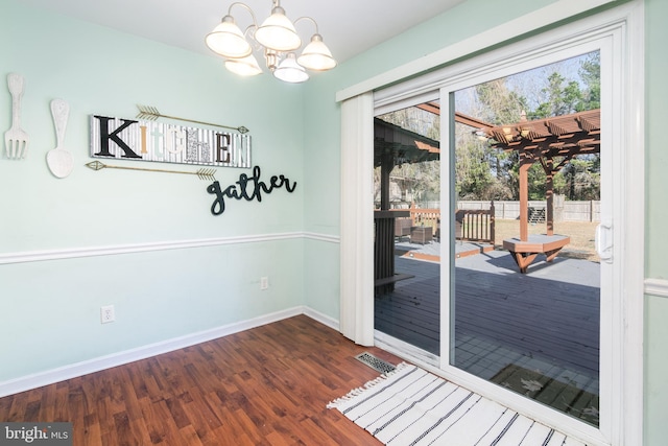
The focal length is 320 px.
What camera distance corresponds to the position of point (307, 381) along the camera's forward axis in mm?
2207

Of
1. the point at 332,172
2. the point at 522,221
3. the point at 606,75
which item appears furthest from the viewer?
the point at 332,172

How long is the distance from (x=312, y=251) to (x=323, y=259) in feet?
0.61

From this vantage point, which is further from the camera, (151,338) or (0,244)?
(151,338)

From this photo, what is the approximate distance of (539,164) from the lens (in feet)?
6.07

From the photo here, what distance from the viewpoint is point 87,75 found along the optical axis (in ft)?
7.43

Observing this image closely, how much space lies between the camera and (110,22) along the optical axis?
89.4 inches

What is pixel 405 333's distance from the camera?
268 cm

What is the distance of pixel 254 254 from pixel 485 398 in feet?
7.24

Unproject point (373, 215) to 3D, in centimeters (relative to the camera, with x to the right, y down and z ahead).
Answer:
(33, -6, 274)

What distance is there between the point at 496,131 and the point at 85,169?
9.22 ft

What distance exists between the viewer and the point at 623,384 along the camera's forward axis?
1532mm

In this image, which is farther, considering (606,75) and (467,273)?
(467,273)

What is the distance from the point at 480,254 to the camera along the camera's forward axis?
7.10 feet

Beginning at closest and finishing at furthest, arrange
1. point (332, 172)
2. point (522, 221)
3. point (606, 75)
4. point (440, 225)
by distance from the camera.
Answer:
point (606, 75) → point (522, 221) → point (440, 225) → point (332, 172)

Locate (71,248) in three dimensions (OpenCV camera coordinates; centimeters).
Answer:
(-183, 17, 225)

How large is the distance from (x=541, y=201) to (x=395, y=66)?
1448 mm

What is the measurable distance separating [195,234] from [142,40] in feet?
5.12

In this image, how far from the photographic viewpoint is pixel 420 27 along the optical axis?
90.7 inches

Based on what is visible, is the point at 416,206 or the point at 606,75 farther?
the point at 416,206

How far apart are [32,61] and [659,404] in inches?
156

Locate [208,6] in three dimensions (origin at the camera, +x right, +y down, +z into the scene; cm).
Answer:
(-82, -141, 209)

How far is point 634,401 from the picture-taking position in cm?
150
